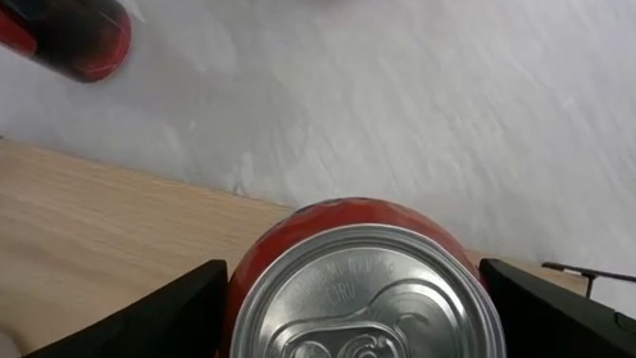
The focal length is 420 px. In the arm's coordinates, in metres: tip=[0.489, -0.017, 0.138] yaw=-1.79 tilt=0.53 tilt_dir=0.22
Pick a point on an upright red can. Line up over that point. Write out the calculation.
Upright red can: at (363, 341)
Where the gripper would land: (347, 276)
Error right in the image ≈ 0.007 m
Error up in the image ≈ -0.011 m
Image right, in the arm's axes = (cos(yaw), sin(yaw)) = (cos(-1.79), sin(-1.79)) = (-0.217, -0.976)
Image up, in the arm's axes = (-sin(yaw), cos(yaw)) = (0.976, -0.217)
Move = error right × image right + error up × image up = 0.007 × (-0.217, -0.976) + (-0.011) × (0.976, -0.217) = (-0.012, -0.004) m
Goal = tip + move = (0.489, -0.017) + (-0.012, -0.004) = (0.477, -0.021) m
Distance to move = √((-0.012)² + (-0.004)²) = 0.013 m
Already lined up (within 0.02 m)? 0.013 < 0.02, so yes
